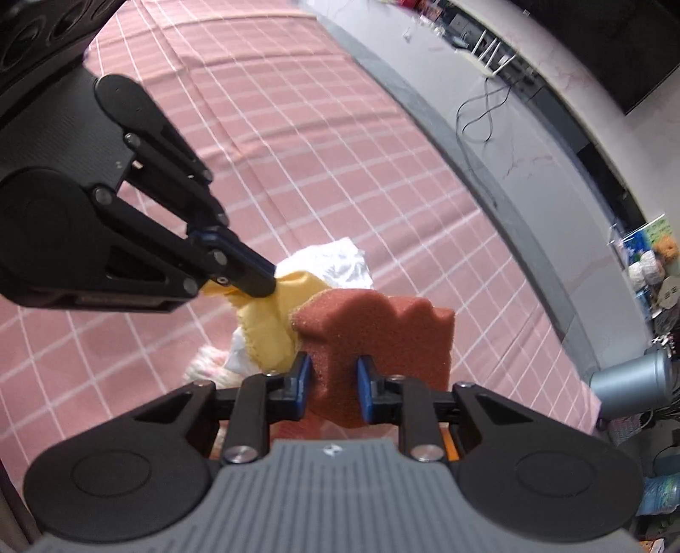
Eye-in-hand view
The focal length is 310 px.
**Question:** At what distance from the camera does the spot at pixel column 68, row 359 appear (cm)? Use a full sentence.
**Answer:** The depth of the spot at pixel column 68, row 359 is 16.6 cm.

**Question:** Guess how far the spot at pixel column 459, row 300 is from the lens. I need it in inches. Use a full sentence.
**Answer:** The spot at pixel column 459, row 300 sits 12.4 in from the camera.

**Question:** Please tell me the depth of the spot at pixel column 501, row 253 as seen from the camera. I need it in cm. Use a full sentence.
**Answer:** The distance between the lens and the spot at pixel column 501, row 253 is 37.5 cm.

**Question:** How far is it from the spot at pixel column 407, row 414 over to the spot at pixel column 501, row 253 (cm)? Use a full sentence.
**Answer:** The segment joining the spot at pixel column 407, row 414 and the spot at pixel column 501, row 253 has a length of 36.8 cm.

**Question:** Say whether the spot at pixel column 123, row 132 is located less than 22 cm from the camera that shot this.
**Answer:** Yep

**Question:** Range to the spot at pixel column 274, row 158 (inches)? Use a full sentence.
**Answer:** The spot at pixel column 274, row 158 sits 11.7 in from the camera.

